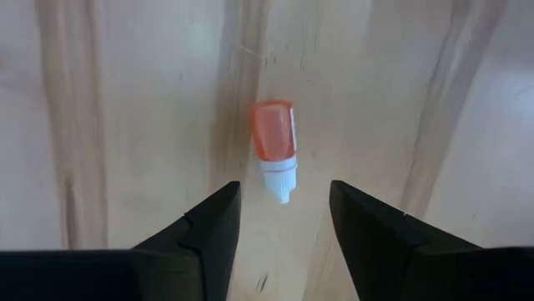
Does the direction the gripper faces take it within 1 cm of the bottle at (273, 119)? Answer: Nope.
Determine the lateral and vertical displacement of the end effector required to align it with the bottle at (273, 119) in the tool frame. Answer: Left 0.7 cm; up 2.5 cm.
